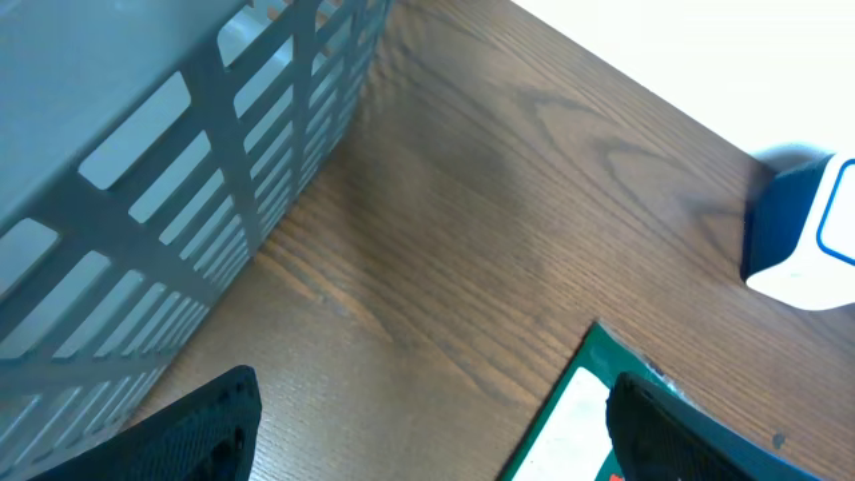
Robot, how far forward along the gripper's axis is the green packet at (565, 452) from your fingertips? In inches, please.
Roughly 5.8 in

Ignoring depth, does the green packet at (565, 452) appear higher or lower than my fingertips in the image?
Lower

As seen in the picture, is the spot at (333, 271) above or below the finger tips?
Above

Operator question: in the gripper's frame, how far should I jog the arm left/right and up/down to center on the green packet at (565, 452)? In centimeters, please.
10.1 cm right and 21.0 cm down

